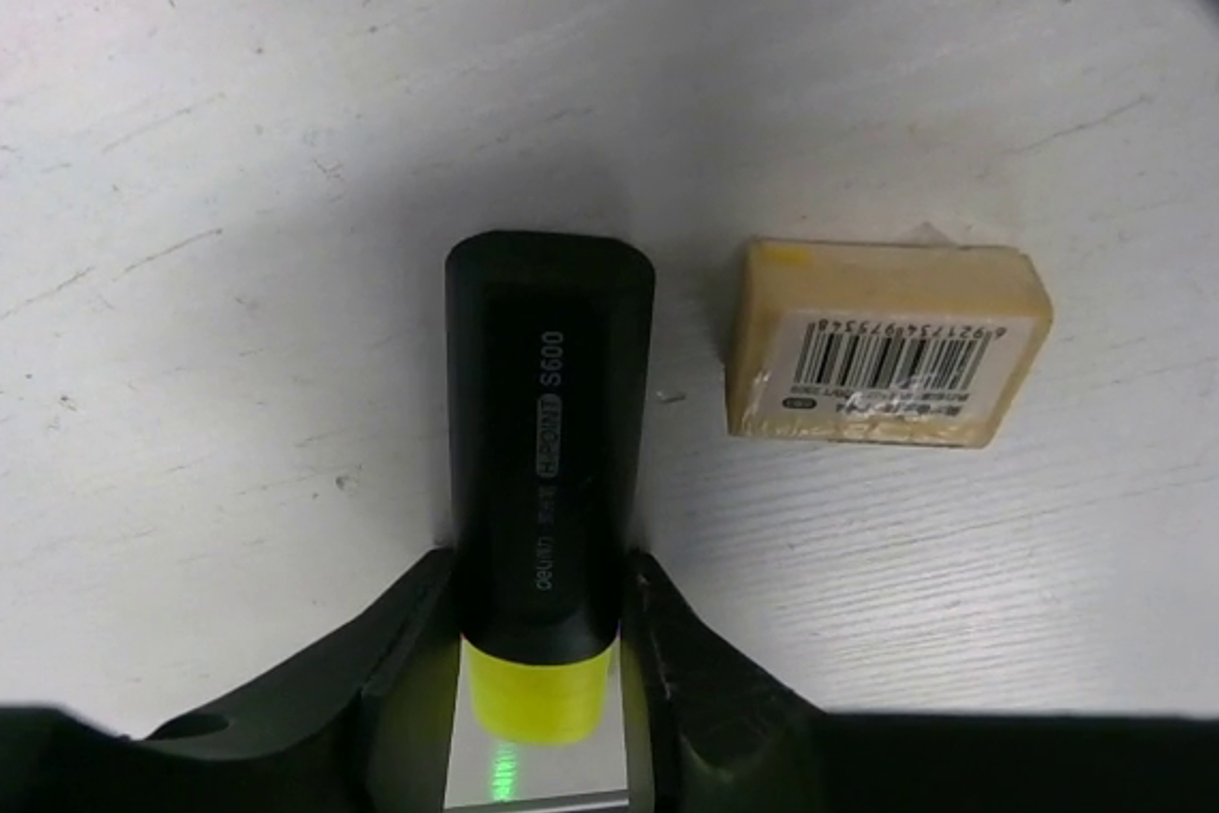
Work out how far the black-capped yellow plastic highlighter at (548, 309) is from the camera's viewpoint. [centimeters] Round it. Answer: 10 cm
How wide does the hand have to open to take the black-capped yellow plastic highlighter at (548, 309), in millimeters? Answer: 25 mm
